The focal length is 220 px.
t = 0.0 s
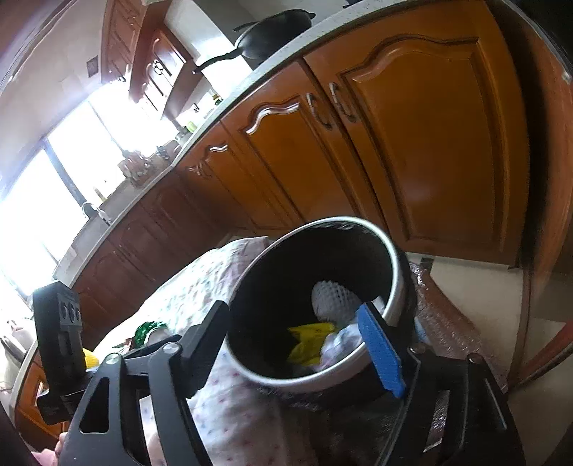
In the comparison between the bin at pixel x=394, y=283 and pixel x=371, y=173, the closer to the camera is the bin at pixel x=394, y=283.
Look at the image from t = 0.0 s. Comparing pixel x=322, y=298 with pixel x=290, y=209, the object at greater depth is pixel x=290, y=209.
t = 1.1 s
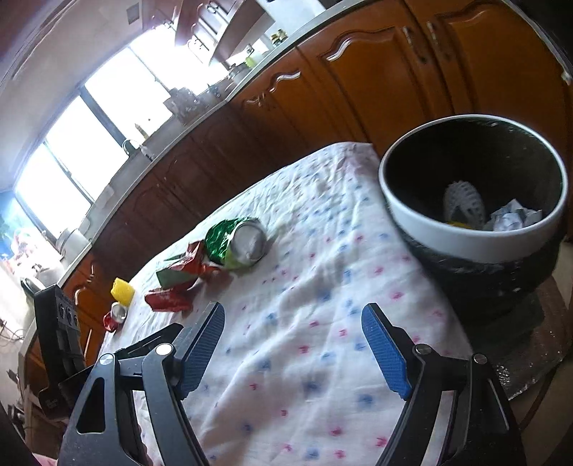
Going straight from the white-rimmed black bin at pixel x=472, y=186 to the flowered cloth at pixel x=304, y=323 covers 26.7 cm.
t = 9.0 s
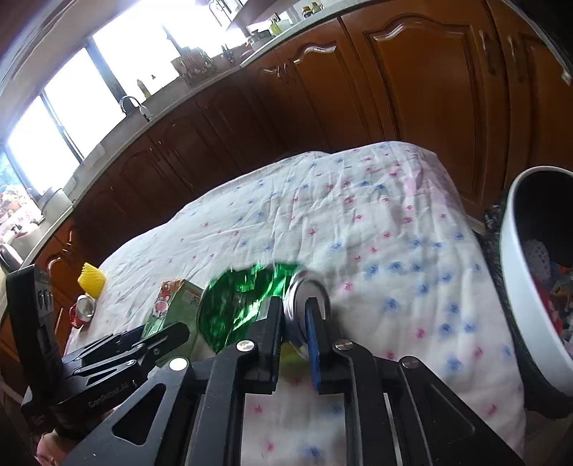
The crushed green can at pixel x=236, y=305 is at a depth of 12.0 cm.
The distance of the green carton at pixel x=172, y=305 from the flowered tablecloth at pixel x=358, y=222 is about 17.5 cm.
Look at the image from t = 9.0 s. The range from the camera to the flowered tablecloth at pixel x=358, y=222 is 17.5 cm.
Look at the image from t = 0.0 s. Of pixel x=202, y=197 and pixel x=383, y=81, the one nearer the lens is pixel x=383, y=81.
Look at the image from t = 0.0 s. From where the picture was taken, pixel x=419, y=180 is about 46.1 cm away.
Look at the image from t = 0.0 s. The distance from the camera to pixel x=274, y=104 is 52.6 cm.
